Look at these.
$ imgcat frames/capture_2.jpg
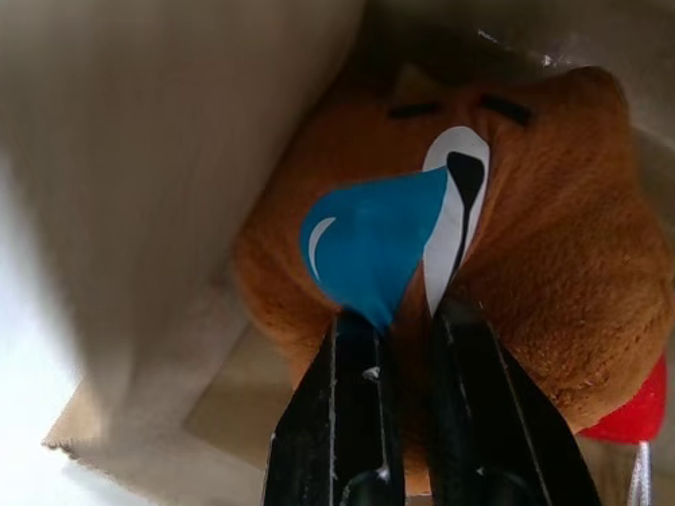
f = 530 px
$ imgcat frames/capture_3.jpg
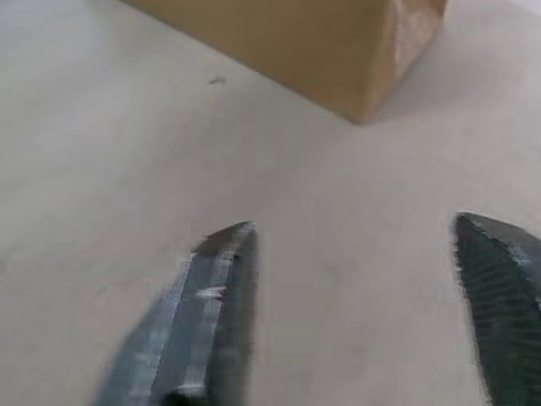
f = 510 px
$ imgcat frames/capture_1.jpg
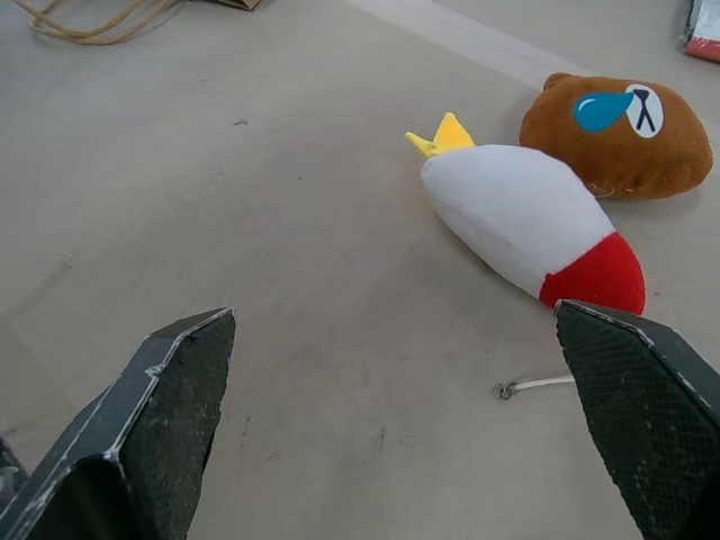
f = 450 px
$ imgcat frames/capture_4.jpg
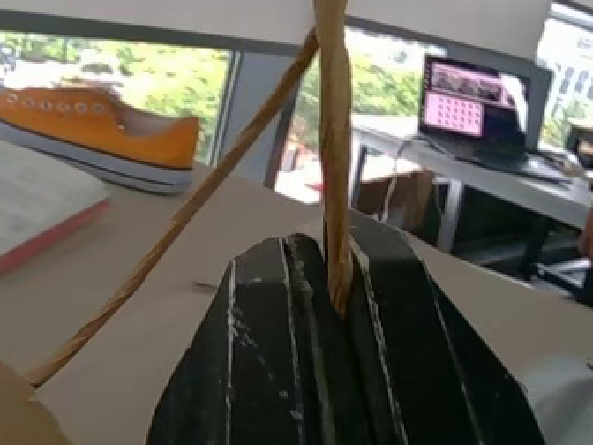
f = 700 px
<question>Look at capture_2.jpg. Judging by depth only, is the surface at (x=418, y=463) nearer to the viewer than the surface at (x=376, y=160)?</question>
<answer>Yes</answer>
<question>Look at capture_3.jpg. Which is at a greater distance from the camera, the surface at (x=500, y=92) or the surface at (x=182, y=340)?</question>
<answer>surface at (x=500, y=92)</answer>
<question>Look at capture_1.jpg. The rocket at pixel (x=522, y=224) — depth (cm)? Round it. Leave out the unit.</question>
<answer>18</answer>
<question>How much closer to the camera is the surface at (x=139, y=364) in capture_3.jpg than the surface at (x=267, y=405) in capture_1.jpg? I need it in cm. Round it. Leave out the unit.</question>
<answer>11</answer>
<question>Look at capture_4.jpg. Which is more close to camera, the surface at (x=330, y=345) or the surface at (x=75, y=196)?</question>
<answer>surface at (x=330, y=345)</answer>
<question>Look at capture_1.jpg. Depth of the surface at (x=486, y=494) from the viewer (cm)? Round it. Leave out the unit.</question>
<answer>16</answer>
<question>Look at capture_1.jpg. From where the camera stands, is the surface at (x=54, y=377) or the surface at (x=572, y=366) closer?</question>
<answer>surface at (x=572, y=366)</answer>
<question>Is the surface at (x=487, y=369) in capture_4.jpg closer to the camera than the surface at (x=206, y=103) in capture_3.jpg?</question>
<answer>Yes</answer>
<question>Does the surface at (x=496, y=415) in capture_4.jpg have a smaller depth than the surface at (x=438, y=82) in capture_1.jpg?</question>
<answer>Yes</answer>
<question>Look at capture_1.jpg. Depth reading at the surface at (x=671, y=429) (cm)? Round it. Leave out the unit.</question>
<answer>7</answer>
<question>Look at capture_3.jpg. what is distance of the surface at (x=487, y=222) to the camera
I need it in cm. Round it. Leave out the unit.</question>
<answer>9</answer>
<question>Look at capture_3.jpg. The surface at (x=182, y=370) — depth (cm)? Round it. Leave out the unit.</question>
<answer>6</answer>
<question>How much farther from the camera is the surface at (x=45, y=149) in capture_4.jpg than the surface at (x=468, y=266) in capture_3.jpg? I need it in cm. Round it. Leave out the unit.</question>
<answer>62</answer>
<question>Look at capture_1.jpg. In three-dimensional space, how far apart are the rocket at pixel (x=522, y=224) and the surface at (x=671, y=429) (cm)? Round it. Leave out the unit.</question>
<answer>13</answer>
